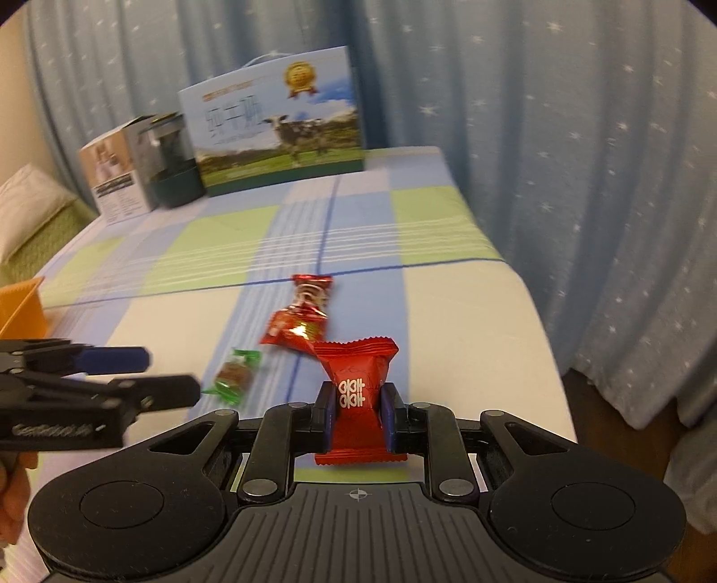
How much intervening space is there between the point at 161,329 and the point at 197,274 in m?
0.082

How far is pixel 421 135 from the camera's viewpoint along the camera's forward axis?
0.599 metres

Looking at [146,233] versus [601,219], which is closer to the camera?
[146,233]

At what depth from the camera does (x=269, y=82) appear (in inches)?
15.72

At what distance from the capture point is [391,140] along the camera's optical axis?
612mm

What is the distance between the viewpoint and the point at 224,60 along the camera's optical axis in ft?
1.983

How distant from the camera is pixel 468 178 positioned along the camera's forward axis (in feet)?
2.040

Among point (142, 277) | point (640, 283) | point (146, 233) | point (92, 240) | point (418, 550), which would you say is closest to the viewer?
point (418, 550)

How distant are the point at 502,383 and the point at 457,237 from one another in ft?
0.555

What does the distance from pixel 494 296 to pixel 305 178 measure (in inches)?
14.64

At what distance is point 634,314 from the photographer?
2.258 ft

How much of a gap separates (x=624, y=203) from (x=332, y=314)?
0.726 meters

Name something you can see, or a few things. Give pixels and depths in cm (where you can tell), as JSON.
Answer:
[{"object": "orange container", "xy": [22, 305]}, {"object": "white box", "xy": [117, 175], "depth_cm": 48.3}, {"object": "red candy packet", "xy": [357, 395], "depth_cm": 13.9}, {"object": "green candy", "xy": [233, 372], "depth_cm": 21.2}]

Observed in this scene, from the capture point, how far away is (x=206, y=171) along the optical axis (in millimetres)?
490

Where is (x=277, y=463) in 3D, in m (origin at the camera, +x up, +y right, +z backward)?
(-0.033, -0.017, -0.066)

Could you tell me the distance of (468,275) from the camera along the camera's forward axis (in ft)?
0.887

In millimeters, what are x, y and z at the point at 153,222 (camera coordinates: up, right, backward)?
(152, -354, -490)

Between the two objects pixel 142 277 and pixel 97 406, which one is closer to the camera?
pixel 97 406
